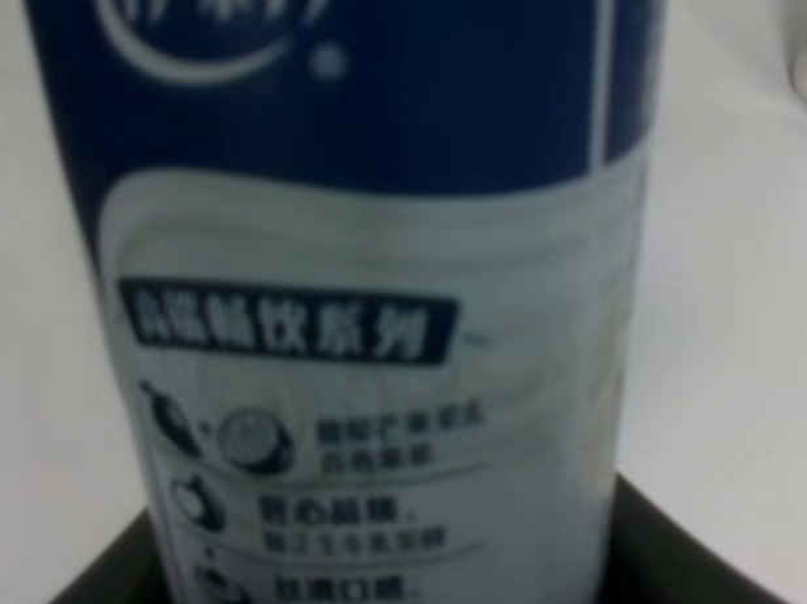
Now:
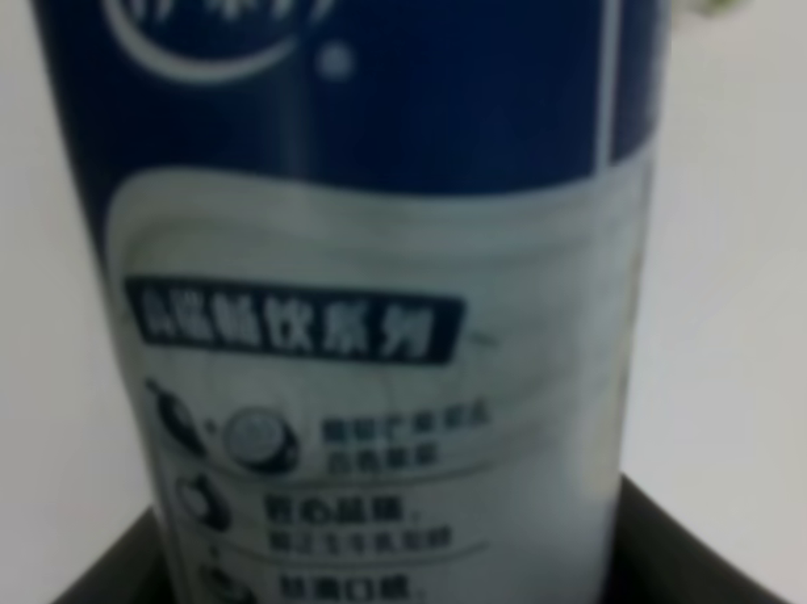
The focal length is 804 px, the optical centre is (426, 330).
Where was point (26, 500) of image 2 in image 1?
out of view
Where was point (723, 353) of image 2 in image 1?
[769, 422]
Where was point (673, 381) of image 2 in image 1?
[712, 442]
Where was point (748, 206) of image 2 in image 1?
out of view
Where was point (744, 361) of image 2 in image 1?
[790, 434]
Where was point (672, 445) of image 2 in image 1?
[702, 510]
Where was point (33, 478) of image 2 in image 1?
[0, 419]
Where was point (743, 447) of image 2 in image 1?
[777, 525]
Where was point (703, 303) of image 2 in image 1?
[755, 366]
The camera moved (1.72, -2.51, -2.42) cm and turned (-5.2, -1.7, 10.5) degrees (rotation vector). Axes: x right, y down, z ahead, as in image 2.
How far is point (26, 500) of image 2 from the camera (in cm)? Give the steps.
In image 1: out of view, so can't triangulate
Depth by eye ≈ 29.4 cm
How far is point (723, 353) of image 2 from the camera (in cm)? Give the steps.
In image 1: (769, 422)
Lens distortion: small
Without the rotation = (769, 422) rotated by (5.2, 1.7, -10.5) degrees = (801, 283)
Parallax in x = 801 - 723 = 78 px
Pixels from centre = 801 - 426 = 375 px
Depth = (focal length * move right - pixels from centre * move ahead) / parallax = (804 * 1.72 - 375 * (-2.42)) / 78 = (1382.88 - (-907.5)) / 78 = 2290.38 / 78 = 29.4 cm
